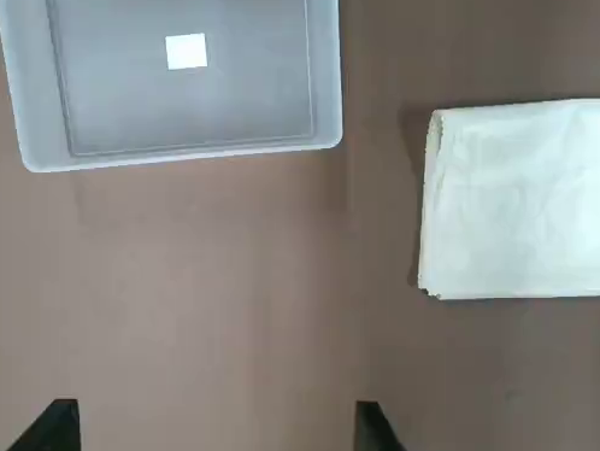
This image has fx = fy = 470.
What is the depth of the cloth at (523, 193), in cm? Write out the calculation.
Physical span: about 22.9 cm
Edges: (523, 105), (523, 296)
Apparent span = 296 - 105 = 191 px
Distance = focal length * physical span / apparent span = 470 * 22.9 / 191 = 56.4 cm
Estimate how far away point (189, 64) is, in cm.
54.8
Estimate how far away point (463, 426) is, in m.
0.63
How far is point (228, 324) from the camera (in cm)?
60.6
